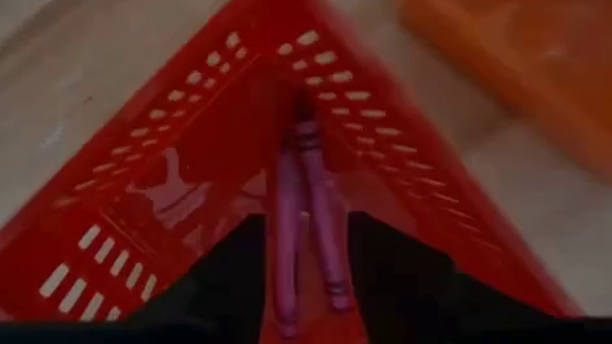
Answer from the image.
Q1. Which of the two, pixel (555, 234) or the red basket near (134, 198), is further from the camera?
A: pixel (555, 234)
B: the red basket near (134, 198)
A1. A

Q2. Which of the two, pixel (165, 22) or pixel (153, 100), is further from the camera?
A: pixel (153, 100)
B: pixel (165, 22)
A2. B

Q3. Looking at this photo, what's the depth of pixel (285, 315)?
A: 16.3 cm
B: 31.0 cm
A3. A

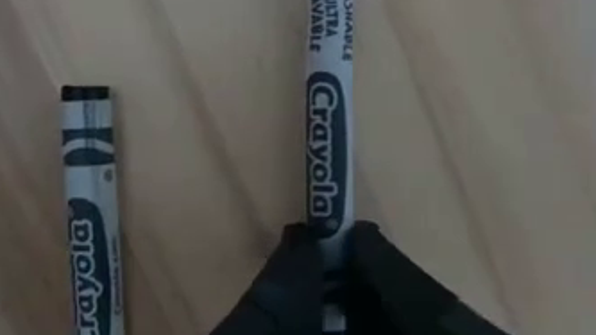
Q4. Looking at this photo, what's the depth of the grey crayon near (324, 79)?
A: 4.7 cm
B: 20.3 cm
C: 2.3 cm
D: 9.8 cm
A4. D

